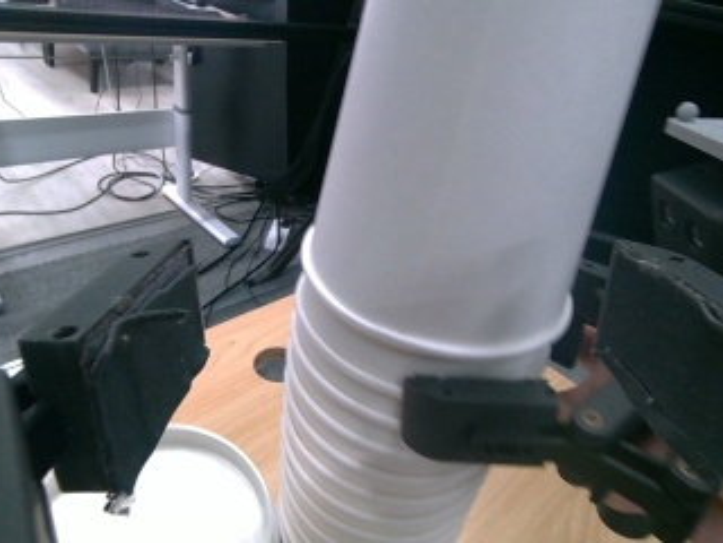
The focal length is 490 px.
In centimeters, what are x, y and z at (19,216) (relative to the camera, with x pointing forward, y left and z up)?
(174.6, 121.2, 19.6)

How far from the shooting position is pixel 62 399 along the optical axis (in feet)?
0.22

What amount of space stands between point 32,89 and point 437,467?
3.38 m

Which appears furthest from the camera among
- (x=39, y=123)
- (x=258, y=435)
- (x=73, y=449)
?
(x=39, y=123)

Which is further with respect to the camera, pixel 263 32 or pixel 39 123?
pixel 39 123

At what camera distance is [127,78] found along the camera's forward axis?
3147 mm

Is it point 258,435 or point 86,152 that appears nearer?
point 258,435

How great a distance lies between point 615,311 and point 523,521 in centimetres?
37.3

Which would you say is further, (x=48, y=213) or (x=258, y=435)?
(x=48, y=213)

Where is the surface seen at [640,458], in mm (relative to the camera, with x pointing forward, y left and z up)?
(141, -82, -55)

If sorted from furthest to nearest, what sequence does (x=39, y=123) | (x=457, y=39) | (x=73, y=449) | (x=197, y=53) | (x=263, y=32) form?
(x=197, y=53), (x=39, y=123), (x=263, y=32), (x=457, y=39), (x=73, y=449)

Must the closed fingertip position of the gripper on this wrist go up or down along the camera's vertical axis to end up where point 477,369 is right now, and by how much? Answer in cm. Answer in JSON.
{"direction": "down", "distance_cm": 2.7}

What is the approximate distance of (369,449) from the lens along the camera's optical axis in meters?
0.16

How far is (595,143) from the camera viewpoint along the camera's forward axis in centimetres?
12.3

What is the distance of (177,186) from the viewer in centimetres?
197.4

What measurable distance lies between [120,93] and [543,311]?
11.009 ft

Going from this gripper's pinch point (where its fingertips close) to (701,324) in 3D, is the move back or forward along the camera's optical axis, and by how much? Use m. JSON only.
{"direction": "back", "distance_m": 0.040}

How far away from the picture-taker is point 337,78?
1560 mm

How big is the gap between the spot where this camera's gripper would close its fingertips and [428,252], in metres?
0.02

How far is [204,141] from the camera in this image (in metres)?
2.00

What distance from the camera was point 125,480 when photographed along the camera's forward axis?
0.07 metres

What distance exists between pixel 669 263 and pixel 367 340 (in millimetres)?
82

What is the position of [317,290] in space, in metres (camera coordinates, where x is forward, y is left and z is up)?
(0.151, 0.013, -0.006)

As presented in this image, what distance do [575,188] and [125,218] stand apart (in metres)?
1.99

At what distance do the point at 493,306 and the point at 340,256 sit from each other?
46 mm

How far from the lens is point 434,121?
0.388ft

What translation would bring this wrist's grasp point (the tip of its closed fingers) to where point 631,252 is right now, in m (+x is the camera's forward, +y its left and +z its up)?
(-0.023, -0.037, 0.005)
